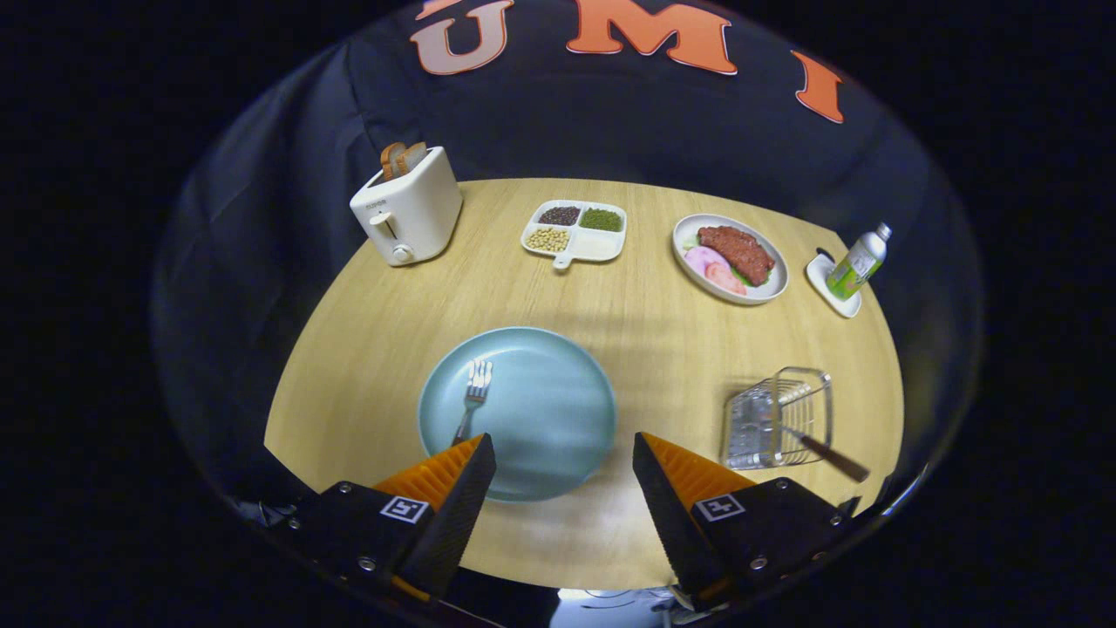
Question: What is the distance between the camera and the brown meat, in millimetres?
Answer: The picture puts the brown meat at a depth of 371 millimetres.

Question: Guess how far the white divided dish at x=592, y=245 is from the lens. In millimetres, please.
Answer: The range from the camera to the white divided dish at x=592, y=245 is 406 millimetres.

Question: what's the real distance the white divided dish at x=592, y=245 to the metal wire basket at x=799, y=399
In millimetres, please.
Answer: The direct distance between the white divided dish at x=592, y=245 and the metal wire basket at x=799, y=399 works out to 359 millimetres.

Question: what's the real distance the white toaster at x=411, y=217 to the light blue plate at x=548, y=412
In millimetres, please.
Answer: From the white toaster at x=411, y=217 to the light blue plate at x=548, y=412 it is 348 millimetres.

